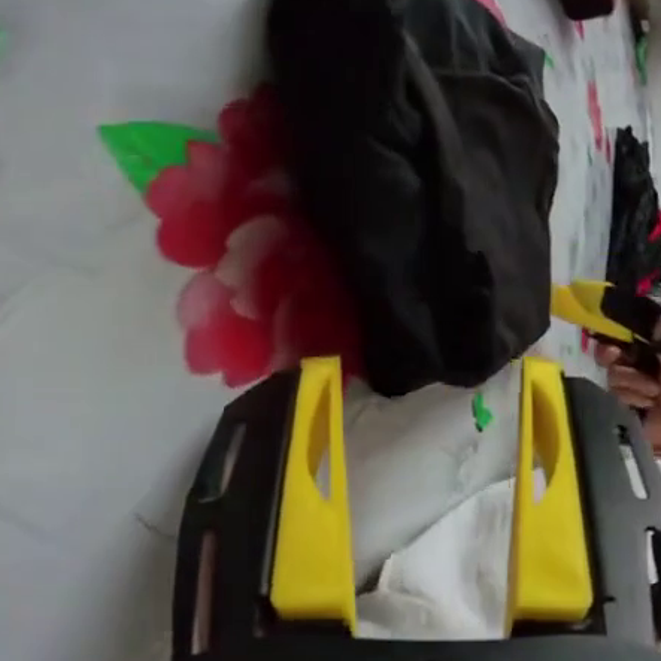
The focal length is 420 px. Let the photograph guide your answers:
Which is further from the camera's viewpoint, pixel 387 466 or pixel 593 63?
pixel 593 63

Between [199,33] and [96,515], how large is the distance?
189 millimetres

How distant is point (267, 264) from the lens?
19.2 cm

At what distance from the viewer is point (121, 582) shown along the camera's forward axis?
0.140 m

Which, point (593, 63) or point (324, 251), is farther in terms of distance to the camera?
point (593, 63)

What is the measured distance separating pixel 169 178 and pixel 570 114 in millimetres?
658

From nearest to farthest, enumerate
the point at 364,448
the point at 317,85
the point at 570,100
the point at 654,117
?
the point at 317,85 < the point at 364,448 < the point at 570,100 < the point at 654,117

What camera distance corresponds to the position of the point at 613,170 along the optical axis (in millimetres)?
914

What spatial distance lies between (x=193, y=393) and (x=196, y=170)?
0.087 meters

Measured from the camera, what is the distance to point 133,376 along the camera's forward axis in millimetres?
150

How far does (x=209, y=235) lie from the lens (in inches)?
6.71

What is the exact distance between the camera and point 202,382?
0.560ft

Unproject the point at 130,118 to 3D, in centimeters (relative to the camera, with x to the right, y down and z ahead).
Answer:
(-7.8, -7.7, 14.1)

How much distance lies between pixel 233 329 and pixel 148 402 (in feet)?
0.154

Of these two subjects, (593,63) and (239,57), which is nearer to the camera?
(239,57)

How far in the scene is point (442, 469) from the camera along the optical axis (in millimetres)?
309

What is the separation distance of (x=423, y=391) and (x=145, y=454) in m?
0.186

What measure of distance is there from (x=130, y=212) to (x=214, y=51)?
0.078m

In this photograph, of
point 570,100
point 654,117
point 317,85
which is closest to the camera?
point 317,85

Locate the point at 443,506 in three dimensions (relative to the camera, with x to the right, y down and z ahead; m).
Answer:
(0.087, 0.143, 0.312)

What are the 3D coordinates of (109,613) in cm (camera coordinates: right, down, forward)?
(-9.4, 10.5, 13.4)

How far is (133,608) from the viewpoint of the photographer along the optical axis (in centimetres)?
14.2

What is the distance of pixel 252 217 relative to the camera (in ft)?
0.603
